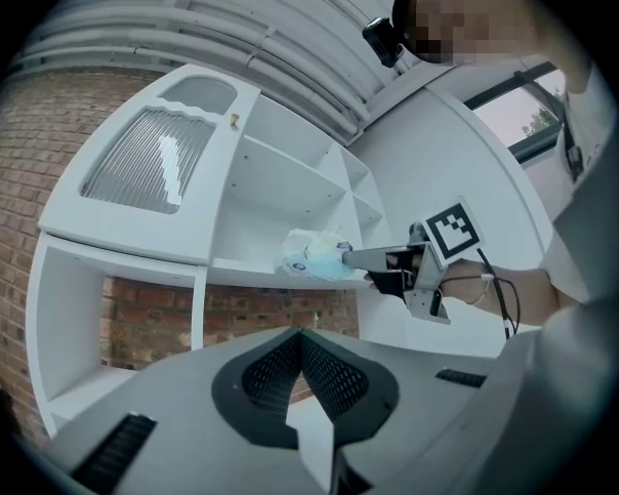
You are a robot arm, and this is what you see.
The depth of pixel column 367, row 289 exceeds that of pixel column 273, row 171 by 11.3 inches.
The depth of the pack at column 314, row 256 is 9.3 inches.
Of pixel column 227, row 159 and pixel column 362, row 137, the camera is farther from pixel column 362, row 137.
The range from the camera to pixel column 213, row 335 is 15.7 inches.
